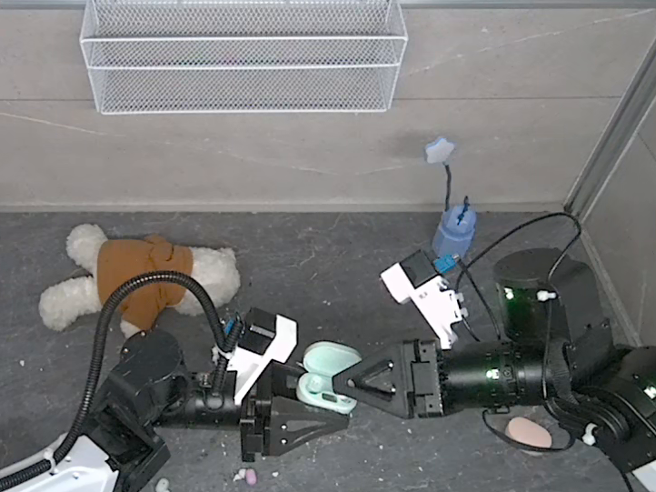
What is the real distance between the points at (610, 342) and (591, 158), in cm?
79.9
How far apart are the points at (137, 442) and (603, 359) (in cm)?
40.4
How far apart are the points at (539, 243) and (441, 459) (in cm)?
48.6
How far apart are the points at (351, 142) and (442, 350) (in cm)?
64.6
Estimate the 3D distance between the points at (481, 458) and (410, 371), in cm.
46.1
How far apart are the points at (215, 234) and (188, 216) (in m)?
0.065
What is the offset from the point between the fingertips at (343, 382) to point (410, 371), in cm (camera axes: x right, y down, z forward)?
4.3, -2.2, -7.5
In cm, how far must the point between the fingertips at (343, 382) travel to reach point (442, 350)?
10.2
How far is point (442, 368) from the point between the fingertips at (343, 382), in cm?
10.3
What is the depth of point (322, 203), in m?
1.265
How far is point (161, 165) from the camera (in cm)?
119.7
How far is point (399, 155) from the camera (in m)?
1.176
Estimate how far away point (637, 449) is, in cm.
46.2
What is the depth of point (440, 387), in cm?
54.7
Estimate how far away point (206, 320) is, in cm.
58.3
